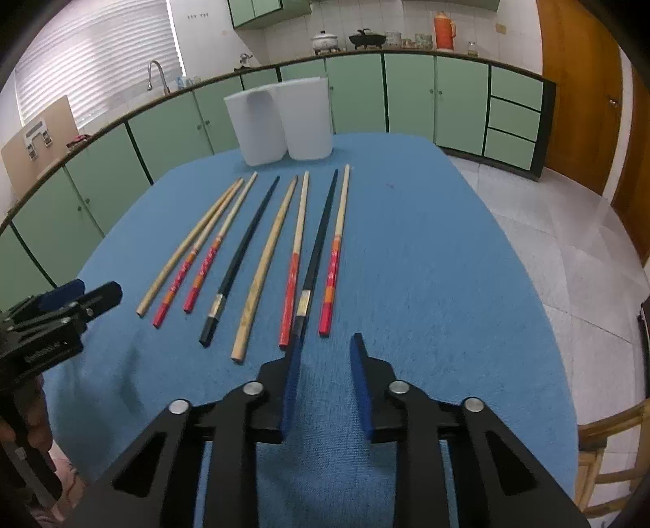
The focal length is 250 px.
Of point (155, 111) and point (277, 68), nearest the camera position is point (155, 111).
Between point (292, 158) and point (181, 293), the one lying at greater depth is point (292, 158).
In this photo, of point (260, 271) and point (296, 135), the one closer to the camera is point (260, 271).
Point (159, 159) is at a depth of 45.4 inches.
